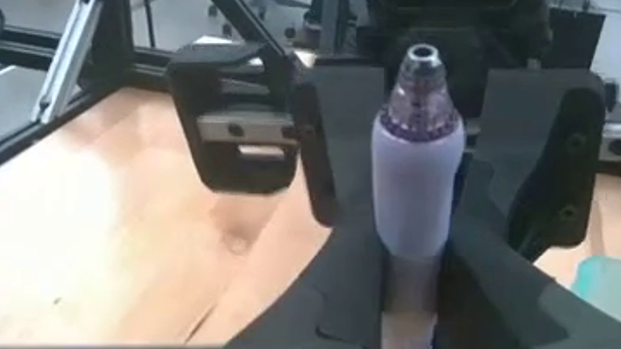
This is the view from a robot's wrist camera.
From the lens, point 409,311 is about 93 mm away.
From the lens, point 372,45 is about 179 mm away.
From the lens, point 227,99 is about 194 mm away.
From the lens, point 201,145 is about 205 mm away.
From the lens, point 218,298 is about 361 mm away.
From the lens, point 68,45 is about 566 mm away.
